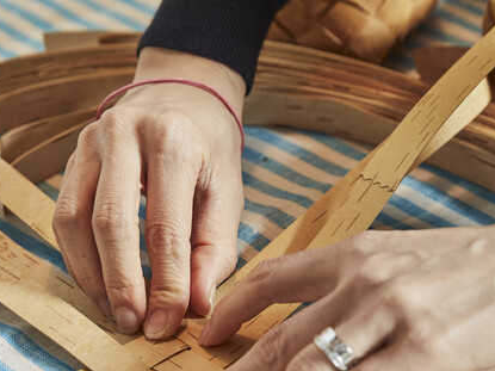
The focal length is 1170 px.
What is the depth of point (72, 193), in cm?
53.4
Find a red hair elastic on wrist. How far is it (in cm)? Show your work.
Location: (174, 81)
Edge pixels: (109, 94), (233, 106)
Span in the image = √((233 − 109)² + (106 − 94)²) = 125 px
Physical span ≈ 6.4 cm
Depth = focal length × physical span ÷ span in the image = 1170 × 6.4 ÷ 125 = 59.9 cm
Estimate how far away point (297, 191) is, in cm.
62.0
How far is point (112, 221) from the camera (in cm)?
51.4
